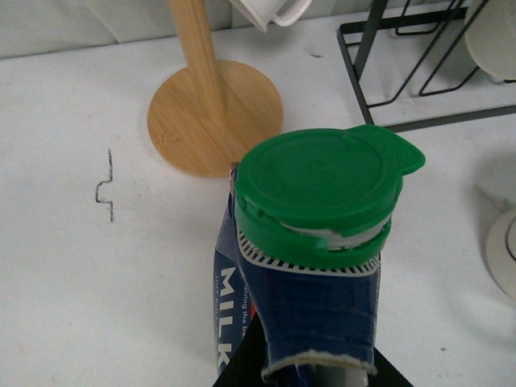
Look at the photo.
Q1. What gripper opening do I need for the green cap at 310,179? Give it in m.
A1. 0.034 m

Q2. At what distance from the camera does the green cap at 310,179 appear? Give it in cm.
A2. 6.7 cm

